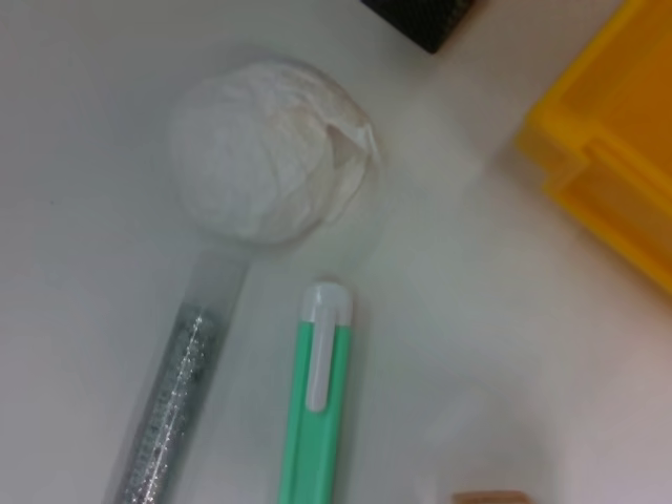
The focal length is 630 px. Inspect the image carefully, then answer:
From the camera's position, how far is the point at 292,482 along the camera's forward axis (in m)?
0.18

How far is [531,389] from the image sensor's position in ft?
0.64

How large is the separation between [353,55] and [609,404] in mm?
135

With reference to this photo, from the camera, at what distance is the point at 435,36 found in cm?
19.2

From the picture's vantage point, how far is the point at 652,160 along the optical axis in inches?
7.83

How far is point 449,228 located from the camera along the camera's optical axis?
0.20m

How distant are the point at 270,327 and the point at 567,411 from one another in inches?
3.72

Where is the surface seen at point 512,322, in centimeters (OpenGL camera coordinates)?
(5.3, -2.2, -19.8)

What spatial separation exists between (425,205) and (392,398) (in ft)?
0.20

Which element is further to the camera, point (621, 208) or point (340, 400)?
point (340, 400)

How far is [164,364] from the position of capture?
190 millimetres

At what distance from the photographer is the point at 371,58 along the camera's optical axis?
0.20 meters

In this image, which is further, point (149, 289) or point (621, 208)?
point (149, 289)

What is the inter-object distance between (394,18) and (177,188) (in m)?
0.09

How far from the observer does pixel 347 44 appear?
0.20 m

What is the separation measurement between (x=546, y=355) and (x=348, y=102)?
9.9 cm

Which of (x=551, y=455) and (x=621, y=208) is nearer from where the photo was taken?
(x=621, y=208)

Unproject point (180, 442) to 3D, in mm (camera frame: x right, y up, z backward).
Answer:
(-49, -56, -191)

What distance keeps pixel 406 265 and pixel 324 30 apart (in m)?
0.08

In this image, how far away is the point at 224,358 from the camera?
19.6cm

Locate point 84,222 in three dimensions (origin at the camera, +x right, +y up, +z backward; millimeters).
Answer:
(-80, 10, -198)
